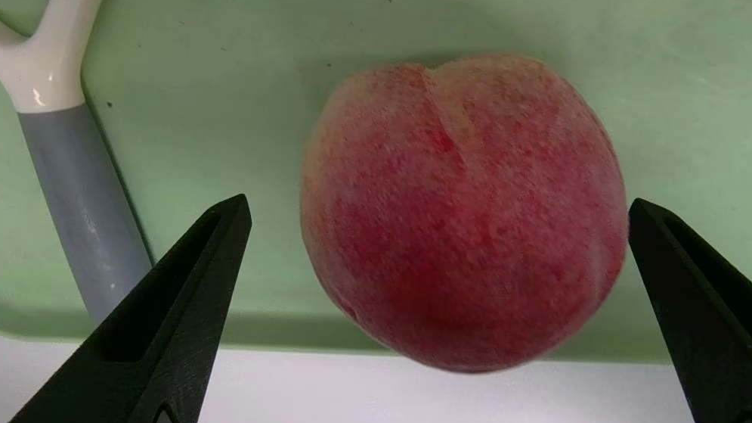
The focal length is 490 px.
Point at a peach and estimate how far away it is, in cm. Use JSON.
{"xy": [465, 220], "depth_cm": 7.5}
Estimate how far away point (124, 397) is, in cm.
6.6
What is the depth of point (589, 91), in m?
0.131
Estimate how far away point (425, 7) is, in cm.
12.4
